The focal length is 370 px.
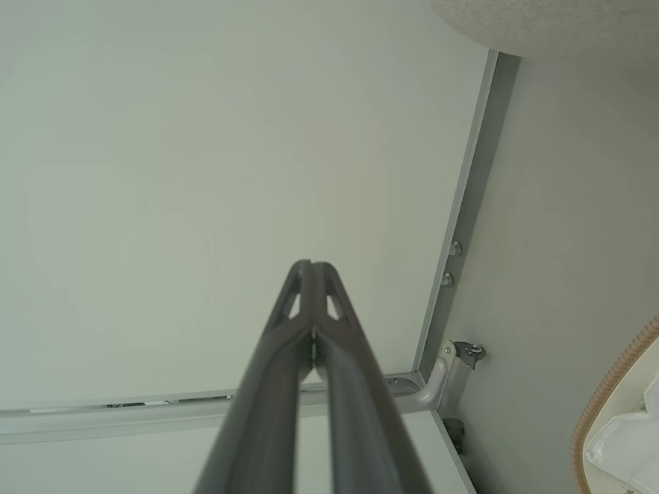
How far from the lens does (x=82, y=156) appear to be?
64.2 centimetres

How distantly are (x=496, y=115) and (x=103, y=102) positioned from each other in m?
0.781

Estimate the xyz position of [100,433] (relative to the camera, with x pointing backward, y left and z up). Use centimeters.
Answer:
(-80.2, 54.7, -44.6)

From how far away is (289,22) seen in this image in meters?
0.632

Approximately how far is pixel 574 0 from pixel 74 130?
71.5 cm

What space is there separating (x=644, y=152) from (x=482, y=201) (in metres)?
0.391

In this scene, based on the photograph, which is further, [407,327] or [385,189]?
[407,327]

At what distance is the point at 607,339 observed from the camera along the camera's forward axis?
57.8cm

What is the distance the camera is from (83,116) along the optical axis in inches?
24.20

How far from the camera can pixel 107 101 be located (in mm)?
615

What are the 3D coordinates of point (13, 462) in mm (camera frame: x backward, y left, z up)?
(-715, 705, -481)

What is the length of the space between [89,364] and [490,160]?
1.108 metres

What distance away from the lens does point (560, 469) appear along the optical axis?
2.182ft

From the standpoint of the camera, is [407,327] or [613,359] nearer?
[613,359]

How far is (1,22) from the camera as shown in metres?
0.526

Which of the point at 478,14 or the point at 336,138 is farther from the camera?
the point at 336,138

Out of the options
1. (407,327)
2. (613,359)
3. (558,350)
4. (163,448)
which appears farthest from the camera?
(407,327)

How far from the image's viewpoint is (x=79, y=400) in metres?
0.937

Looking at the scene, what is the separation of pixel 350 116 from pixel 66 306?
0.751m

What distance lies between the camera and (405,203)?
0.841 meters

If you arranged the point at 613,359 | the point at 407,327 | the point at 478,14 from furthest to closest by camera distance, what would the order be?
the point at 407,327, the point at 613,359, the point at 478,14

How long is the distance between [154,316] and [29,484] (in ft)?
1.430

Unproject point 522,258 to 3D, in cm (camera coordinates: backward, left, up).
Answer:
(-77.2, -39.0, -2.4)
